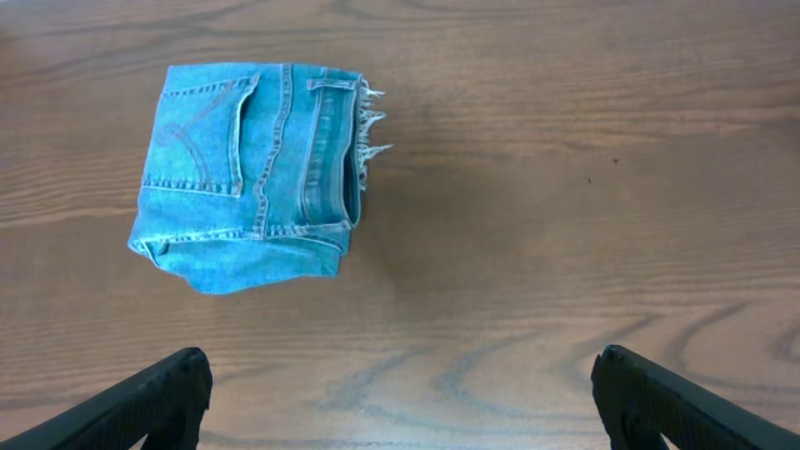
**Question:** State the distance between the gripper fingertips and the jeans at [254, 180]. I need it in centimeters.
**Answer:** My estimate: 33.8 cm.

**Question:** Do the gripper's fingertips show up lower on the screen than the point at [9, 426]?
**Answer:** No.

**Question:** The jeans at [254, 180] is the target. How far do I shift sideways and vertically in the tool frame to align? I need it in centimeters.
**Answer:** The gripper should go 14.3 cm left and 6.2 cm down.

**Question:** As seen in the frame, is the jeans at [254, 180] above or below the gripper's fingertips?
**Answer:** The jeans at [254, 180] appears above the gripper's fingertips in the frame.

